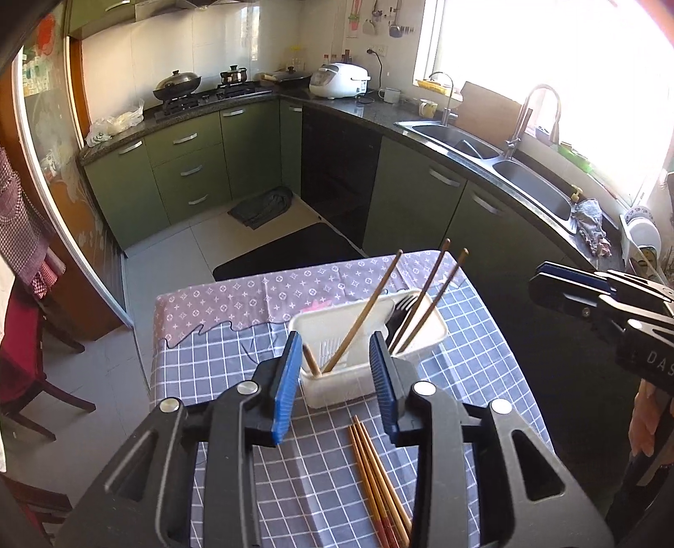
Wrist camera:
[request] which one is more distant the spot at pixel 502,405 or the spot at pixel 190,384
[reply] The spot at pixel 190,384
[request] Now find how far the spot at pixel 181,131 is from the spot at pixel 305,231. Give it in cm.
[reply] 100.4 cm
[request] How far away does the spot at pixel 319,127 sit from the point where this was shot? Give it in cm.
[reply] 120.8 cm
[request] If you measured straight from the spot at pixel 502,405 to the spot at pixel 190,384 with a ruler, what would you get? Give it in cm.
[reply] 38.6 cm
